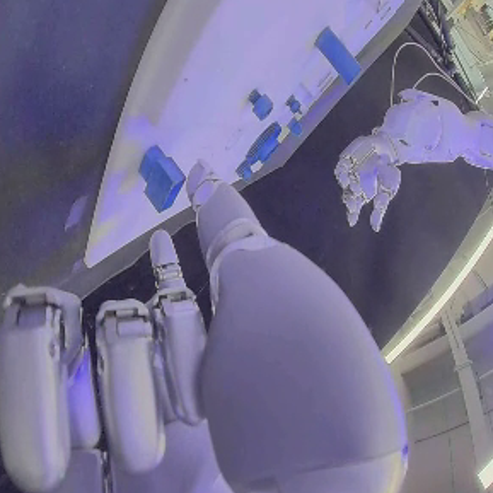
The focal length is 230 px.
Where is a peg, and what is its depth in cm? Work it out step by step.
Location: (161, 178)
Edge pixels: (145, 188), (177, 164)
Span in the image = sqrt((177 - 145)**2 + (188 - 164)**2) = 40 px
True span ~ 2.0 cm
Distance from the camera = focal length * true span / span in the image = 230 * 2.0 / 40 = 11.5 cm
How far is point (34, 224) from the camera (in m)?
0.085
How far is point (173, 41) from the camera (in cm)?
6.6
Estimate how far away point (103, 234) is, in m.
0.146
